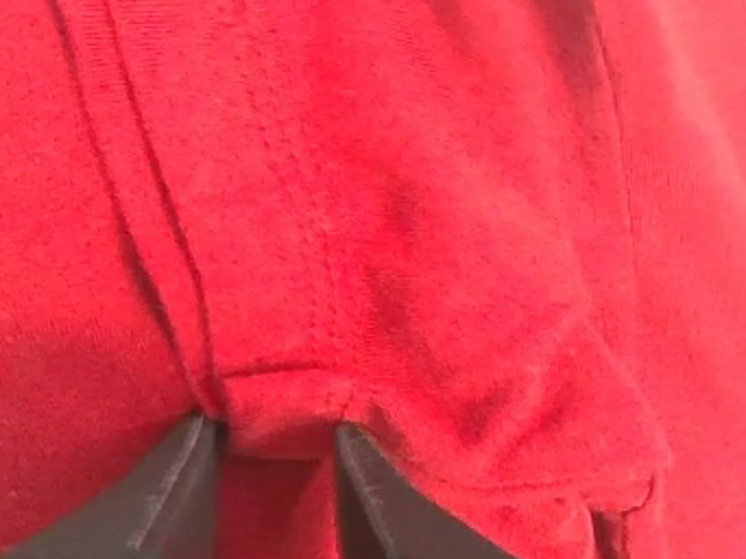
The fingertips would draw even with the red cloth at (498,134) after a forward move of 3.7 centimetres.
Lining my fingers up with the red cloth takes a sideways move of 3.9 centimetres to the right.
